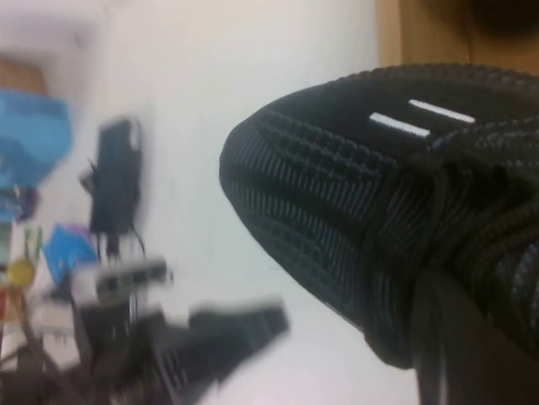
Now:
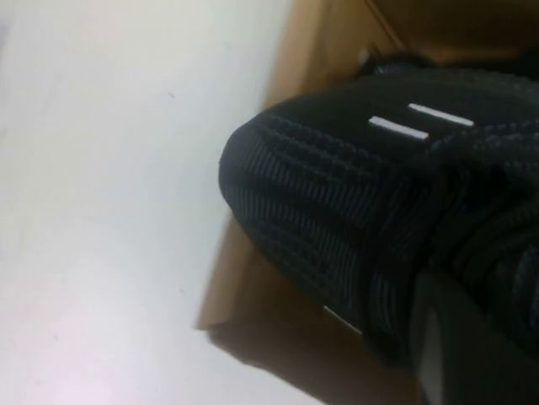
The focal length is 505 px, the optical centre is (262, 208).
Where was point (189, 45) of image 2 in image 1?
[298, 61]
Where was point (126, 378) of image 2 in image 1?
[327, 319]
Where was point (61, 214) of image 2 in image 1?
[233, 228]
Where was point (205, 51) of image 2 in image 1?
[312, 58]
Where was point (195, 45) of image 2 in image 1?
[303, 58]
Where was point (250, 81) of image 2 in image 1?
[355, 59]
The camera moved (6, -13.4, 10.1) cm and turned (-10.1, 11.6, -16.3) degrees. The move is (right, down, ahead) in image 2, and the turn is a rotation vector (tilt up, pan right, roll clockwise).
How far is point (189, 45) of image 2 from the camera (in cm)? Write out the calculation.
In image 1: (298, 61)
Lens distortion: small
With the camera's turn undone = (298, 61) rotated by (10.1, -11.6, 16.3) degrees = (251, -38)
Shift in y = -38 - 45 = -83 px
Pixels from centre = -38 - 208 = -246 px
Depth = (focal length * move down - pixels from centre * move ahead) / shift = (505 * (-13.4) - (-246) * 10.1) / (-83) = (-6767 - (-2484.6)) / (-83) = -4282.4 / (-83) = 51.6 cm
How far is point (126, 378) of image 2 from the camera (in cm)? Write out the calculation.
In image 1: (327, 319)
Lens distortion: small
With the camera's turn undone = (327, 319) rotated by (10.1, -11.6, 16.3) degrees = (205, 228)
Shift in y = 228 - 378 = -150 px
Pixels from centre = 228 - 208 = 20 px
Depth = (focal length * move down - pixels from centre * move ahead) / shift = (505 * (-13.4) - 20 * 10.1) / (-150) = (-6767 - 202) / (-150) = -6969 / (-150) = 46.5 cm
